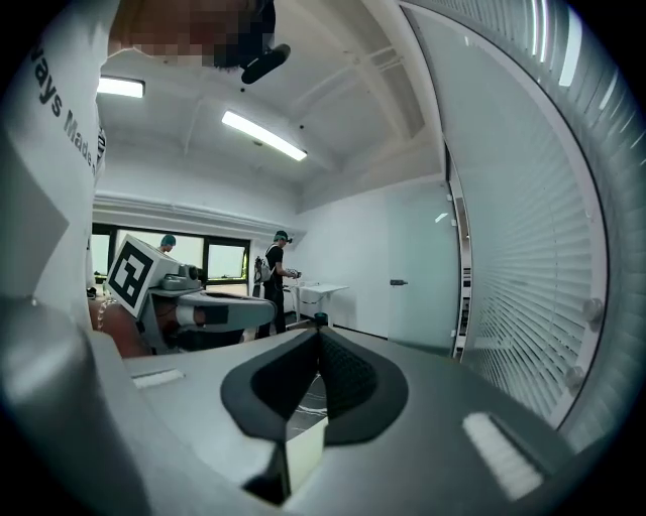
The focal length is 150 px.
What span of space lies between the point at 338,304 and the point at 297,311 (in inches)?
33.40

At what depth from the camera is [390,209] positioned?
1.992m

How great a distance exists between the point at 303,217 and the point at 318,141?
5.274 feet

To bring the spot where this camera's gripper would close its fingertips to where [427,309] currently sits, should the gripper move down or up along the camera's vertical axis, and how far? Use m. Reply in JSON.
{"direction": "down", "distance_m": 0.634}

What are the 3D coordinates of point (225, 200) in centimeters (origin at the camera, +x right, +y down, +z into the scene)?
(-169.2, -96.0, 236.4)

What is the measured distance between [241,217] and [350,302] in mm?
2230

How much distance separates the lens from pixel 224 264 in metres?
2.715

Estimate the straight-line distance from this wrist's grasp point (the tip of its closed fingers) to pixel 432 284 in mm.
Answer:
2040

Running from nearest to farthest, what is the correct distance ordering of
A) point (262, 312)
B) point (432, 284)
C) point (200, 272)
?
point (262, 312), point (200, 272), point (432, 284)

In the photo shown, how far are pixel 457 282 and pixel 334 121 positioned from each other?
2758 mm

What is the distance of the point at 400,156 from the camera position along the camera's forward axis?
6.694 feet

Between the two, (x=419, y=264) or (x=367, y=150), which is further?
(x=367, y=150)

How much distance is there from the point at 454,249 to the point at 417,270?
523 mm

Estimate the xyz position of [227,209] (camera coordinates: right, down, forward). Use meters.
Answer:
(-1.659, -0.800, 2.404)

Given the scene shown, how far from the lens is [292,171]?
3.039 metres

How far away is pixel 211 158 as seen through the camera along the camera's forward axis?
2.088 m

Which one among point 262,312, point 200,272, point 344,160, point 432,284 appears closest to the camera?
point 262,312

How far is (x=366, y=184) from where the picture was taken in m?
2.397

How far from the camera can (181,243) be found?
211.7cm

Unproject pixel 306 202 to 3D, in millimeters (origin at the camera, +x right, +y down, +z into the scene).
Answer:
(-345, -1194, 3377)

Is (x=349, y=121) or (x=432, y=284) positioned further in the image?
(x=349, y=121)

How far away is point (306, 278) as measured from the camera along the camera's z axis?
3175mm

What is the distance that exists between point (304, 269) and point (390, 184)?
7.491 ft

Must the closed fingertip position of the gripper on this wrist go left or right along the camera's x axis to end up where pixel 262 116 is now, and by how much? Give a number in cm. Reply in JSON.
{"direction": "left", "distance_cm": 79.8}

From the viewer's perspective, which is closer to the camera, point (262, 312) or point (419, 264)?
point (262, 312)

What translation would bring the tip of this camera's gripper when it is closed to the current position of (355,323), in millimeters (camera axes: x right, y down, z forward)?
(570, 1078, 2243)

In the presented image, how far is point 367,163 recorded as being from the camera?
2.411m
